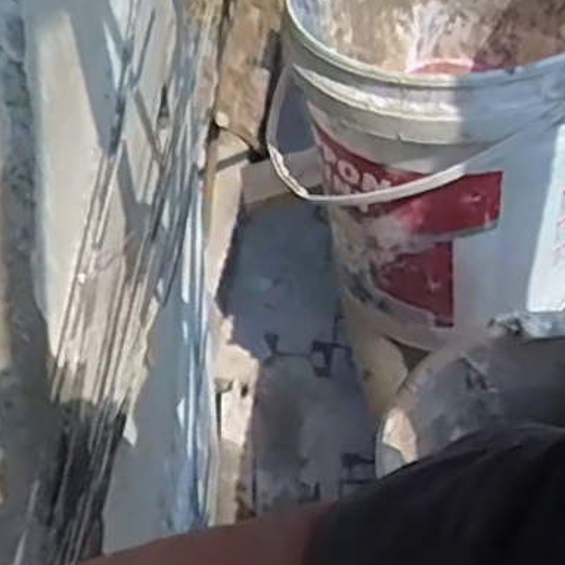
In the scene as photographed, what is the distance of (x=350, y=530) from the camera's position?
0.363 m

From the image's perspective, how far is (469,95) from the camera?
66.5cm

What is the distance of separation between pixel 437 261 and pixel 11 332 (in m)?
0.447

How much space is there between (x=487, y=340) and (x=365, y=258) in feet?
0.654

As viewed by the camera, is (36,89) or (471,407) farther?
(36,89)

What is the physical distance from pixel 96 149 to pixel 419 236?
2.103ft

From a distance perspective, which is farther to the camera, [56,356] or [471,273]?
[56,356]

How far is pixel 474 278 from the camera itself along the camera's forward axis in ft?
2.777

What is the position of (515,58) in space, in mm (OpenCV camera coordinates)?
(259, -249, 966)

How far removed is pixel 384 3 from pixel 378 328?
1.169ft

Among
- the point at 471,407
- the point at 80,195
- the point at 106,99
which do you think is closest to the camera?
the point at 471,407

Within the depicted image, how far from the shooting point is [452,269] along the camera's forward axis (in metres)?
0.830

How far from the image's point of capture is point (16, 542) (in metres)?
0.919

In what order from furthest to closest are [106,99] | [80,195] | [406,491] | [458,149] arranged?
1. [106,99]
2. [80,195]
3. [458,149]
4. [406,491]

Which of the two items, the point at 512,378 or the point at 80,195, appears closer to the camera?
the point at 512,378

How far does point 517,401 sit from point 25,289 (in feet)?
1.722

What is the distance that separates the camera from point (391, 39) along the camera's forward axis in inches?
37.87

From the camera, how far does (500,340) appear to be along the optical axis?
0.725m

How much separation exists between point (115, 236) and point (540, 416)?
2.983ft

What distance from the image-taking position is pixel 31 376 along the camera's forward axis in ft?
3.114

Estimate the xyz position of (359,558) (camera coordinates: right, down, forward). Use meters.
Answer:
(0.032, 0.114, 0.355)

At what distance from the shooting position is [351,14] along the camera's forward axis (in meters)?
0.910

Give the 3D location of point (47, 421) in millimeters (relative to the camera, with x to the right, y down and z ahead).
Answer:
(-273, 161, 991)
